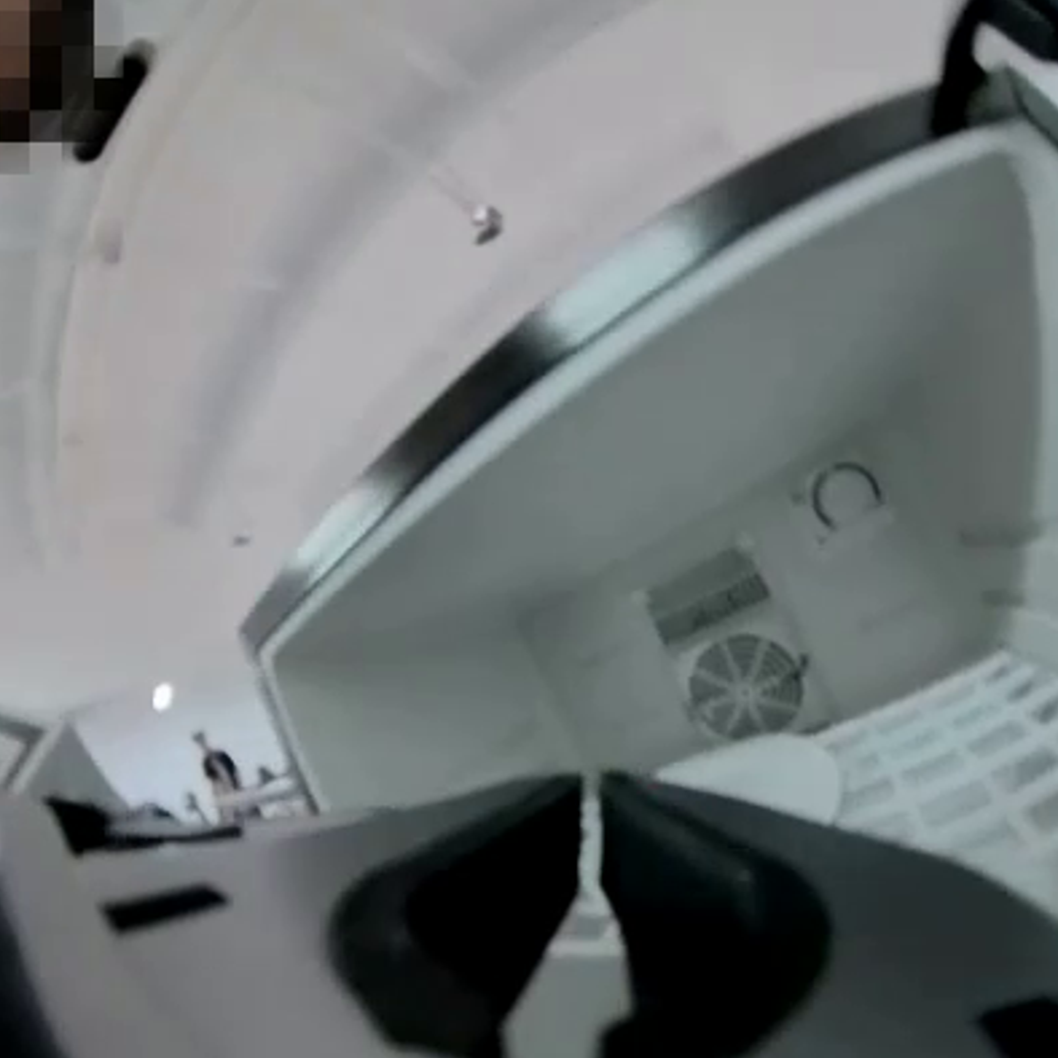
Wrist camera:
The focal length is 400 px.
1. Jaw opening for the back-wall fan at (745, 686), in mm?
80
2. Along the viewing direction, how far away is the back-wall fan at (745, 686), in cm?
27.1
